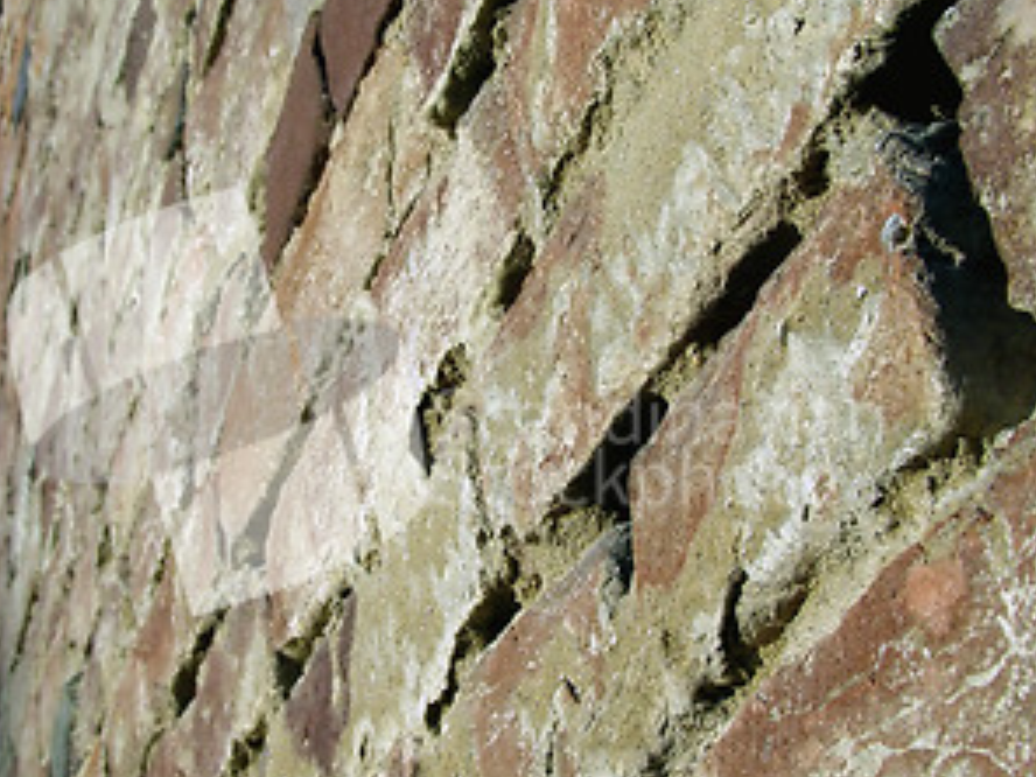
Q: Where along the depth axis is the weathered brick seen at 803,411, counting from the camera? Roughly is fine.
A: 77 centimetres
